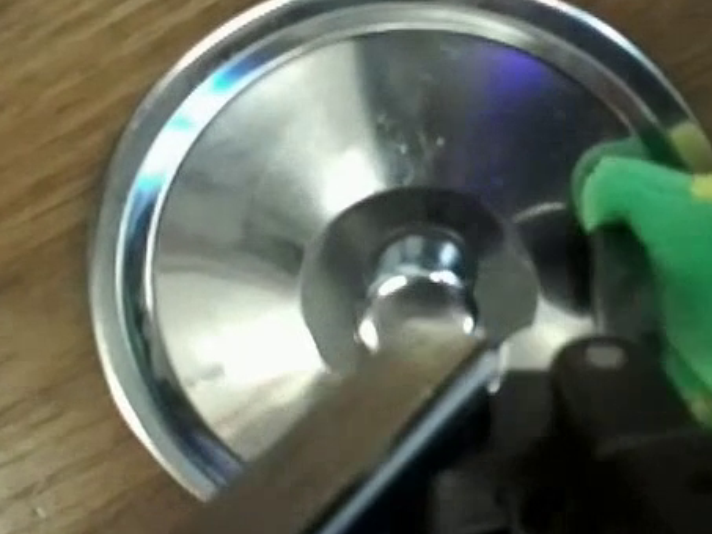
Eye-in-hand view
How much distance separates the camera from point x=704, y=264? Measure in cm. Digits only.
14.3
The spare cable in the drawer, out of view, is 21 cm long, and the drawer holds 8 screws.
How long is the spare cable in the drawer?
The spare cable is 21 cm long.
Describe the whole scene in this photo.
A shiny, round metal lid with a knob in its middle lies on a brown wood-grain surface. A blurry bar reaches in from the bottom towards the knob, with dark parts beside it at the lower right. Something bright green with touches of yellow is at the right edge.
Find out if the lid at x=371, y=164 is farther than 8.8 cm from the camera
yes
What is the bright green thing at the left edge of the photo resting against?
The bright green thing is at the right edge of the photo, not the left.
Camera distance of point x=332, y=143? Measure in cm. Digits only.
18.1
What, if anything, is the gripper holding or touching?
The blurry bar at the bottom, likely part of the gripper, reaches the shiny knob in view, but it isn't clear whether it is touching or holding it.
